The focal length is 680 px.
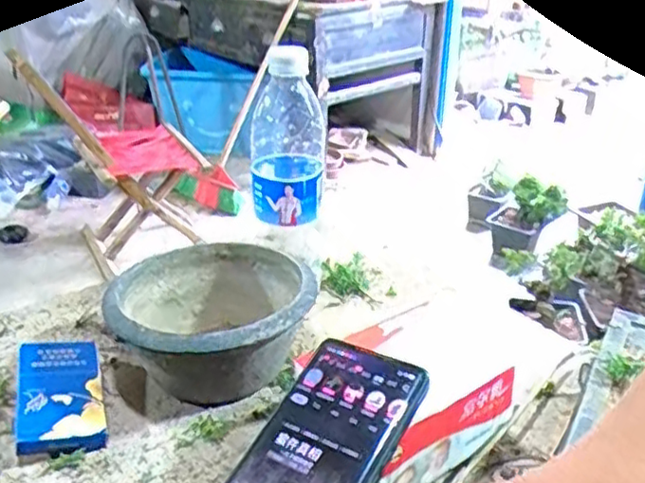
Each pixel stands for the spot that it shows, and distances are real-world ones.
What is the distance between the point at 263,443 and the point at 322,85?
1699mm

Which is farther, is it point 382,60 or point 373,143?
point 373,143

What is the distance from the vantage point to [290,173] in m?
0.558

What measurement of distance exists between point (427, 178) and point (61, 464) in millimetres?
2057

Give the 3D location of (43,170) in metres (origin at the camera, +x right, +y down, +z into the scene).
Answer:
(-0.766, -0.194, 1.855)

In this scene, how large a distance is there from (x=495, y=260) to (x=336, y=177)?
0.631m

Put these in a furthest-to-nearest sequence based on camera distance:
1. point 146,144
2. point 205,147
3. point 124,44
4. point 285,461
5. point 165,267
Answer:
1. point 205,147
2. point 124,44
3. point 146,144
4. point 165,267
5. point 285,461

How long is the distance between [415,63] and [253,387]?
194.5cm

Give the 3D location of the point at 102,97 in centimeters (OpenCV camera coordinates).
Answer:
(-67.4, -44.4, 207.8)

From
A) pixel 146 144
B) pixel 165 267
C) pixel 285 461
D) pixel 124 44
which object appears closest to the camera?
pixel 285 461

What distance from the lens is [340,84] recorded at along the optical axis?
2.054 m

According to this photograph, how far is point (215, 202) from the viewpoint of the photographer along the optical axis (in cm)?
202.4

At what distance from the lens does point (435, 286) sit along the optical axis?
0.625m

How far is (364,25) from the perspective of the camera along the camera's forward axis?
6.679 ft

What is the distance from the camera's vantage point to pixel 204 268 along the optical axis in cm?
55.4

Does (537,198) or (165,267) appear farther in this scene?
(537,198)

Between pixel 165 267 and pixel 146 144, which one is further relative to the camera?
pixel 146 144

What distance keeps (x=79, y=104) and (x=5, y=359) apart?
5.403 feet

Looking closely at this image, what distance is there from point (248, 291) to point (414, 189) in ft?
6.096

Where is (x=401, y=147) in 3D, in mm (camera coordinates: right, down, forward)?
(279, -333, 2386)

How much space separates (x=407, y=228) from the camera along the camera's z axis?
2319 millimetres

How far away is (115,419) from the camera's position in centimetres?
47.1

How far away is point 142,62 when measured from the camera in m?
2.042
